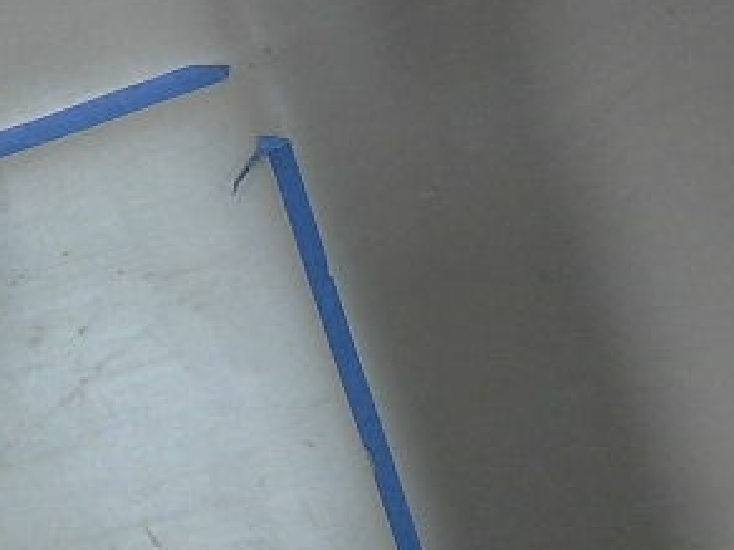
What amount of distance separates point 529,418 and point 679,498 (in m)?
0.074

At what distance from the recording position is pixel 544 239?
1.547ft

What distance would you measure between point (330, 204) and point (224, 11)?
0.085 metres

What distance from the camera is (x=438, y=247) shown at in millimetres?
468

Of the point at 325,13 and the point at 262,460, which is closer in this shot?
the point at 325,13

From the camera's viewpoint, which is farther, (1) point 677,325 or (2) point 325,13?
(1) point 677,325

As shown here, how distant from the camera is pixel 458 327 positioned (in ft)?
1.562

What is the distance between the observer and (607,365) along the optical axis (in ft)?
1.591

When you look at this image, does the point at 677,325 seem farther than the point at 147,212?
Yes

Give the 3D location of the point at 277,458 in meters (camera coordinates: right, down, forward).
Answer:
(-0.037, 0.076, 0.481)

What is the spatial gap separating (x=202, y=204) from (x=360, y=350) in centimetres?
8.7

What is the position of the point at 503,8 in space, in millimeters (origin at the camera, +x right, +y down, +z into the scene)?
(52, -102, 452)

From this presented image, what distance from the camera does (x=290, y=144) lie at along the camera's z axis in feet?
1.492

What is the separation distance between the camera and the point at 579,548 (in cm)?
50.1

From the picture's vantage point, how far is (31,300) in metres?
0.458

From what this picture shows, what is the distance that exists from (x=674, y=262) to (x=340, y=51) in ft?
0.520

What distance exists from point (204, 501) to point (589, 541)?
163mm

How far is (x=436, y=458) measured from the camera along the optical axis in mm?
486

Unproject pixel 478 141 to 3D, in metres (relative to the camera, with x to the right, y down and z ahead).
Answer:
(0.043, -0.052, 0.461)

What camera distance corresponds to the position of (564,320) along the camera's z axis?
0.479 meters

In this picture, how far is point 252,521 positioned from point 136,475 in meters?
0.052
